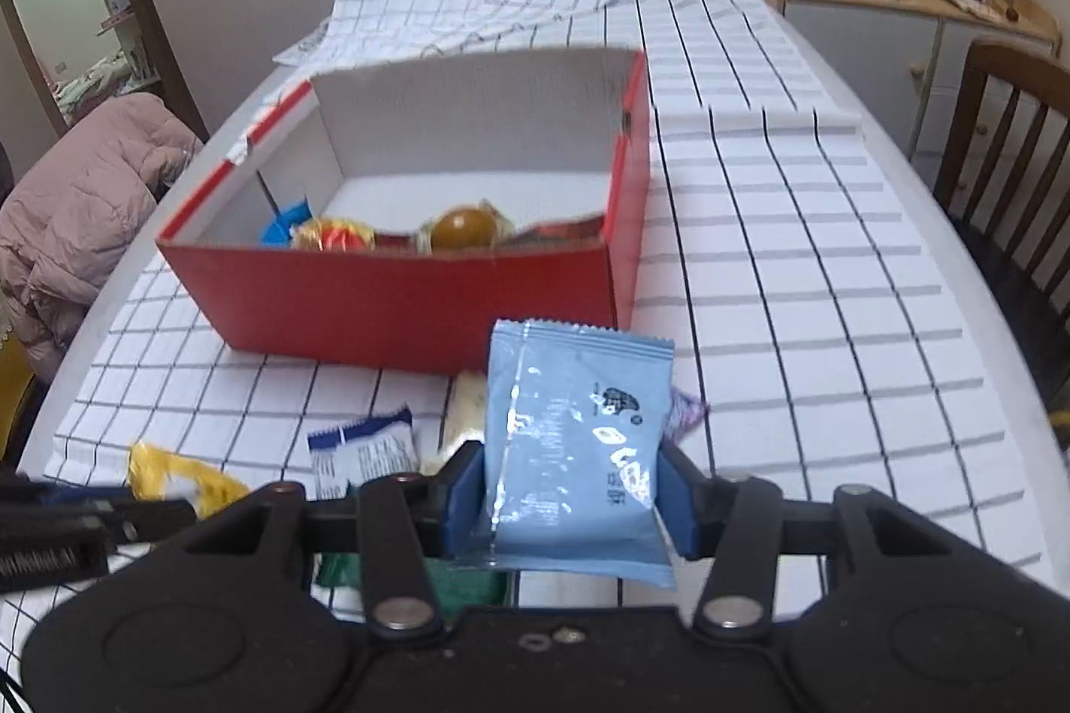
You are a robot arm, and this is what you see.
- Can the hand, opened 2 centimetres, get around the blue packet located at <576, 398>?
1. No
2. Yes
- 1. No
